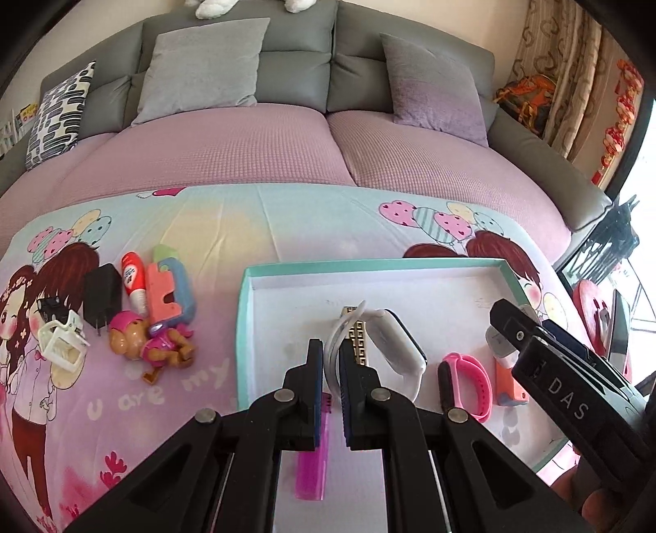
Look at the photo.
Q1. Give me the depth of the cartoon-print cloth located at <287, 230>. Report lengths in cm.
A1. 27.1cm

Q2. From the camera's viewpoint, is the toy pup located at <144, 342> closer in than the red-and-white tube located at <134, 281>? (Y/N)
A2. Y

Q3. Which one is more in the foreground, the smartwatch located at <396, 349> or the magenta lighter located at <314, 459>?
A3. the smartwatch

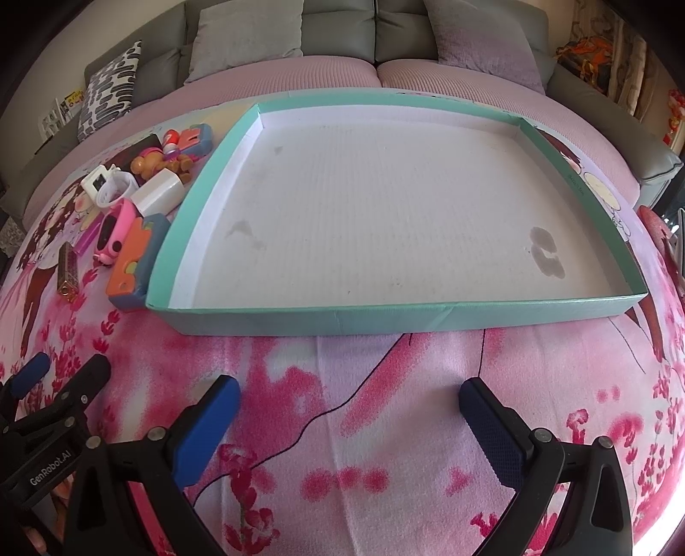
Q4. Give me the depth of the shallow teal tray located at <398, 317>. Report lengths in cm.
A4. 9.6cm

Q5. From the camera's viewpoint, is the spot at <503, 377> closer in than the spot at <470, 489>? (Y/N)
A5. N

Q6. Which one is more in the foreground, the spot at <458, 451> or the spot at <407, 175>?
A6. the spot at <458, 451>

